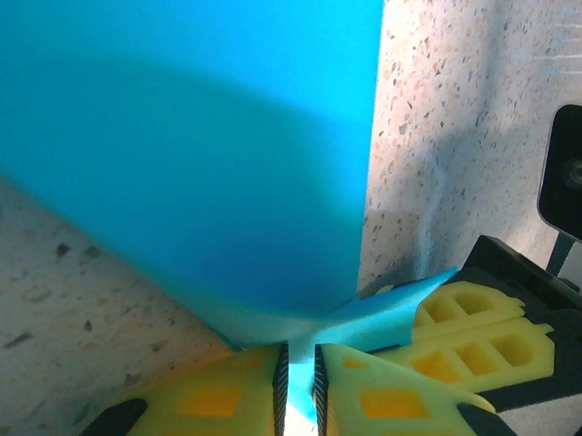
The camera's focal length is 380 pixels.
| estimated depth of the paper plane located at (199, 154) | 6.4 cm. |
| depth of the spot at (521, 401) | 8.5 cm. |
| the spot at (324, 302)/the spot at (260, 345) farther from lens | The spot at (324, 302). |
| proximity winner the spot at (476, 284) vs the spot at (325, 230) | The spot at (325, 230). |
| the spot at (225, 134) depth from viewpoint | 6.7 cm. |
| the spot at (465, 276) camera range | 13.0 cm. |
